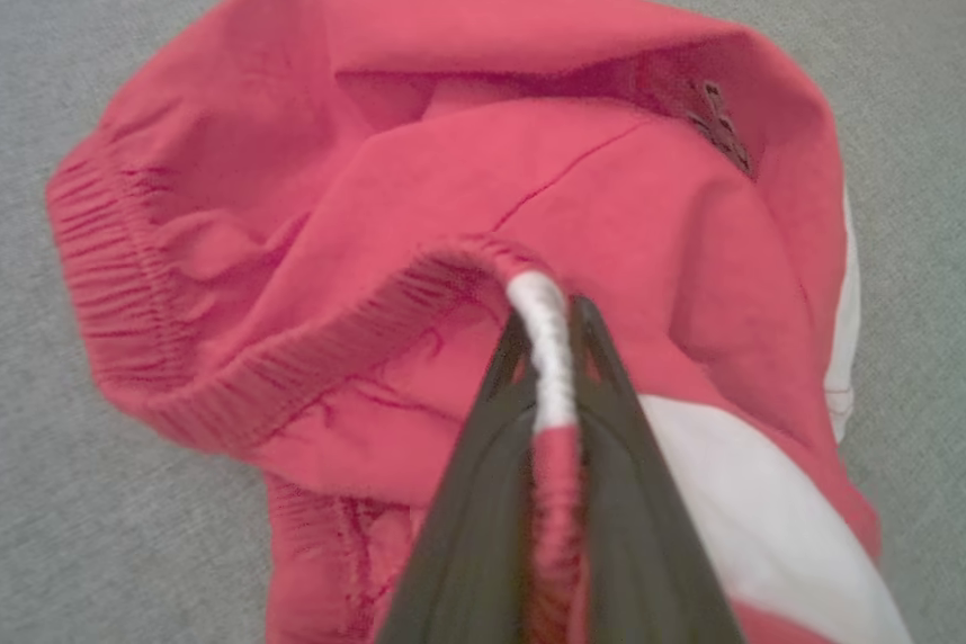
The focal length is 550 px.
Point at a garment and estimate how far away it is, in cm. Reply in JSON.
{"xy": [426, 132], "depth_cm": 13.5}
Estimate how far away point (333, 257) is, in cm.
12.8
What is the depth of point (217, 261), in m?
0.13
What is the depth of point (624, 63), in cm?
13.7
